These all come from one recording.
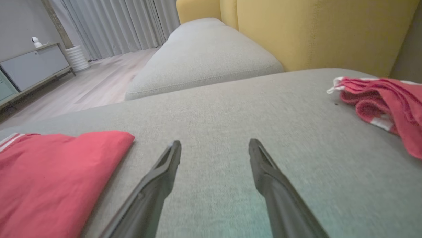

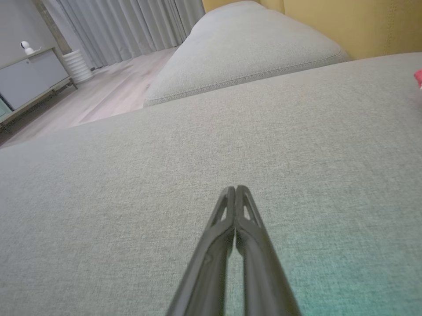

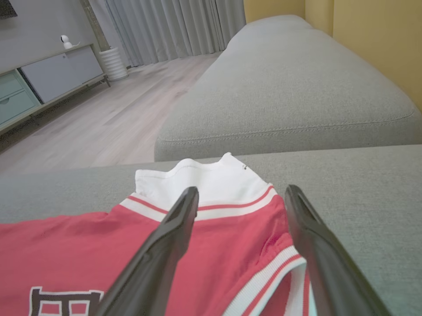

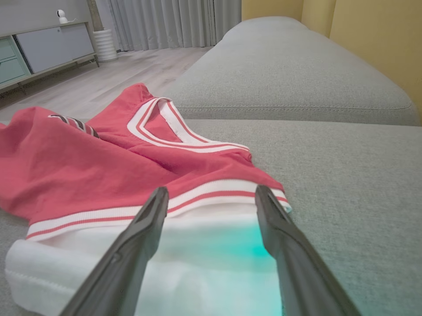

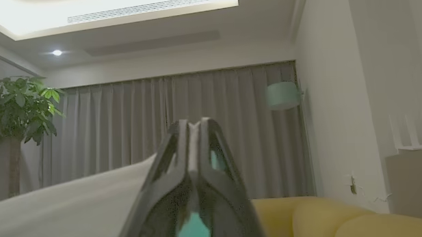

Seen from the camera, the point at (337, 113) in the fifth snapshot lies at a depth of 2163 millimetres.
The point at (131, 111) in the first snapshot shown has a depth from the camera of 317 millimetres.
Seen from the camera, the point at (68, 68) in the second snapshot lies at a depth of 2764 millimetres.
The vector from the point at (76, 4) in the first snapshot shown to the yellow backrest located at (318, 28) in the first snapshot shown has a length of 4021 millimetres.
